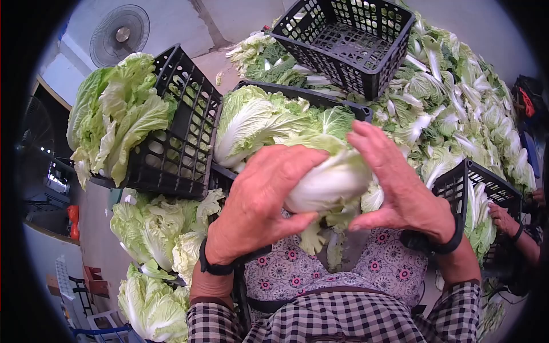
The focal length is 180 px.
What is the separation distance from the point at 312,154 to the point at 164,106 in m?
0.268

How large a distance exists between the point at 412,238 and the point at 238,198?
0.248 meters

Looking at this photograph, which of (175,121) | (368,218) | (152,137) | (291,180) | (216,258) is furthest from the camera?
(175,121)

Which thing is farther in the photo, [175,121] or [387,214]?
[175,121]

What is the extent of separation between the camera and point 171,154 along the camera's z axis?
35.4cm

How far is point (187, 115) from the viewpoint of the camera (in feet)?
1.206

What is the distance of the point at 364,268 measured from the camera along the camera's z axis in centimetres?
33.6

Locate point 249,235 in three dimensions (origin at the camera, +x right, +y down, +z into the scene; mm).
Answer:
(-37, 56, 154)

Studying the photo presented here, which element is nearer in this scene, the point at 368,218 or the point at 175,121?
the point at 368,218

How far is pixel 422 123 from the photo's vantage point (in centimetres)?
53.4

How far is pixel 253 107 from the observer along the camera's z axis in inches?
16.99

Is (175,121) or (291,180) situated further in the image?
(175,121)

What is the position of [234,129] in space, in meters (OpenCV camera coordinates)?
(-0.146, -0.123, 0.446)

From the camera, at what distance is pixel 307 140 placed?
272 millimetres

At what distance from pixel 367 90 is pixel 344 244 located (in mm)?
562

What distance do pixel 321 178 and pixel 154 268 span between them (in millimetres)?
517

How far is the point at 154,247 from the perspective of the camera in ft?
1.108

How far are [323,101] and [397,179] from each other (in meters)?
0.391

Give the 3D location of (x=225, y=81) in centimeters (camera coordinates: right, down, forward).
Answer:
(-43.2, -62.9, 101.0)

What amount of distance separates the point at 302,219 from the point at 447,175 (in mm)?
614

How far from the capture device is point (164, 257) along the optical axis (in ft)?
1.170

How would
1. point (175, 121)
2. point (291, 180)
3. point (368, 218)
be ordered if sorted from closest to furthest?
point (291, 180), point (368, 218), point (175, 121)

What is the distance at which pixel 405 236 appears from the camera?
0.217m
